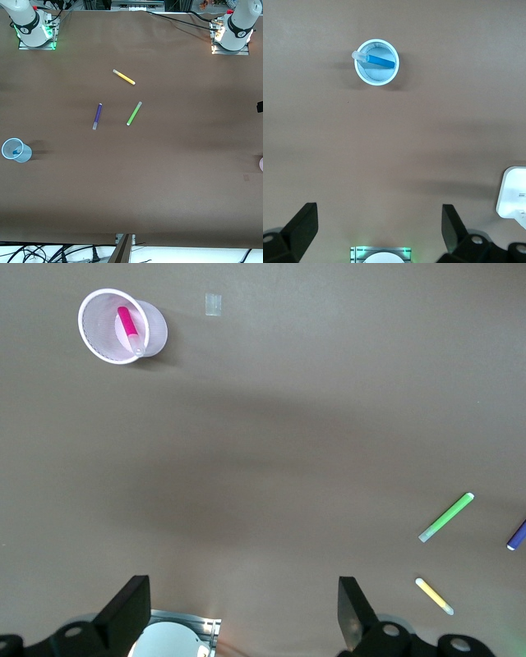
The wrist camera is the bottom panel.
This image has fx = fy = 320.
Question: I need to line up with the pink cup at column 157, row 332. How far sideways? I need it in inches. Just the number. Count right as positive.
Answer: -5.8

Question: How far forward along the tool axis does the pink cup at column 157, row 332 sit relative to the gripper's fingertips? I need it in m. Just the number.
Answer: 0.316

